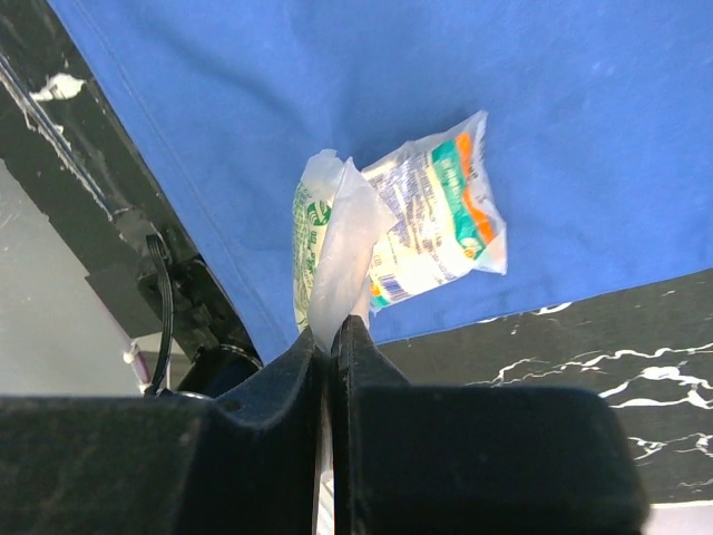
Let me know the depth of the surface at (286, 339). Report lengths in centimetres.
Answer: ~33 centimetres
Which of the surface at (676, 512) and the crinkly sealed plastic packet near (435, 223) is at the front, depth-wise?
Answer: the surface at (676, 512)
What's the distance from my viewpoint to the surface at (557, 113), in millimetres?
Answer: ~214 millimetres
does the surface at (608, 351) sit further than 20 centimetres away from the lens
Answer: yep
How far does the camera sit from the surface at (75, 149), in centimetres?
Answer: ~29 centimetres
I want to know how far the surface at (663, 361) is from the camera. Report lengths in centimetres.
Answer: ~28 centimetres
